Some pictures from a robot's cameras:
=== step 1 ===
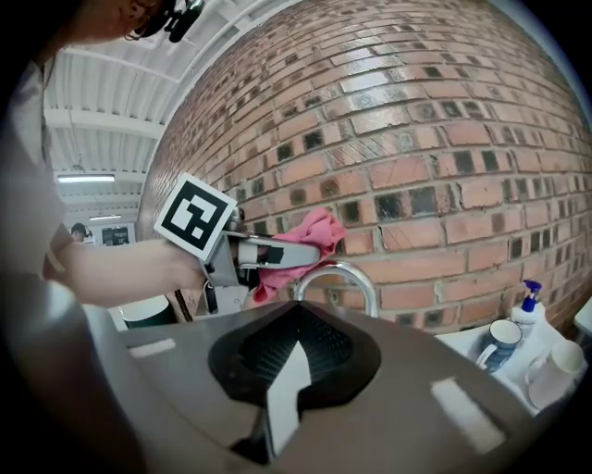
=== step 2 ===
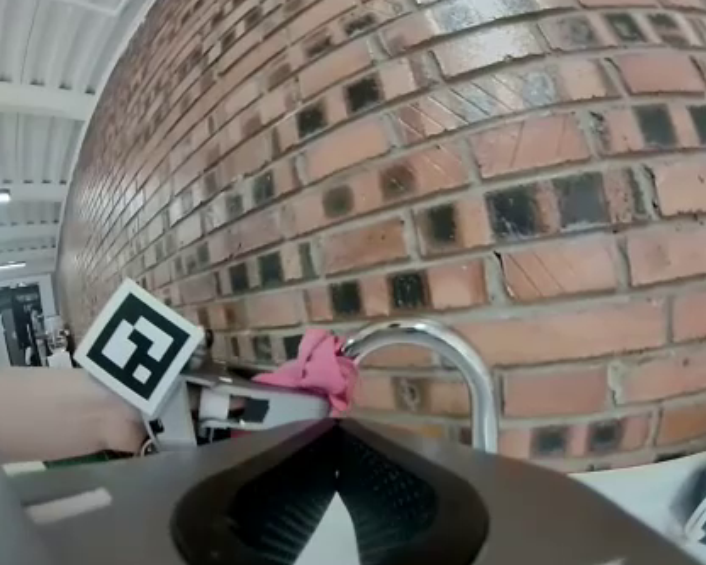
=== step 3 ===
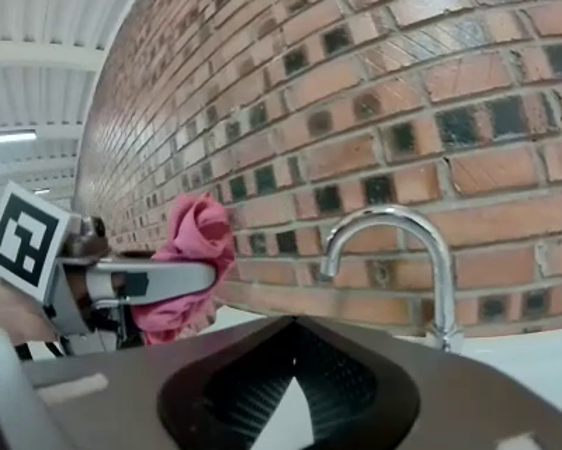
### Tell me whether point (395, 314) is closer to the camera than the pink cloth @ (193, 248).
no

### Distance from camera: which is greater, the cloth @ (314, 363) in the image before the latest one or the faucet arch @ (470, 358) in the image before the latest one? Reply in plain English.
Probably the cloth.

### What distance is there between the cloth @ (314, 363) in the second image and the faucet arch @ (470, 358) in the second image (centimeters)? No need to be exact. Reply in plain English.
I'd say 12cm.

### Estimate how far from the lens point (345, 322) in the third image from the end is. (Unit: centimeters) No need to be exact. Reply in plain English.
Its depth is about 7cm.

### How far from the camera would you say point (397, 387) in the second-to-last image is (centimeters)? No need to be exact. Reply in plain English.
Estimated at 29cm.

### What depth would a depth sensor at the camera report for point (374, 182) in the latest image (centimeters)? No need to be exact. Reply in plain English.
That's 27cm.

